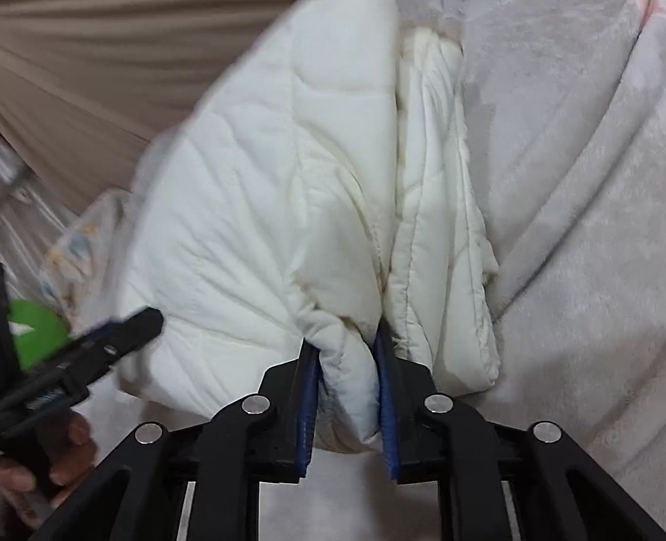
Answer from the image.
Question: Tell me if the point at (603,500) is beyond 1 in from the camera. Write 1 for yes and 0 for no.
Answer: 1

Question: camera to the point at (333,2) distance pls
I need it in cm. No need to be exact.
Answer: 14 cm

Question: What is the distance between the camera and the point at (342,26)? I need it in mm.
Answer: 139 mm

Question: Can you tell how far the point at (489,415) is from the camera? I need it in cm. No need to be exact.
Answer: 12 cm

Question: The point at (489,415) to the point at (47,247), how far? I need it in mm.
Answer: 1157 mm

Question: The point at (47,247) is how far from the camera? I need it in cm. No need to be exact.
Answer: 81 cm

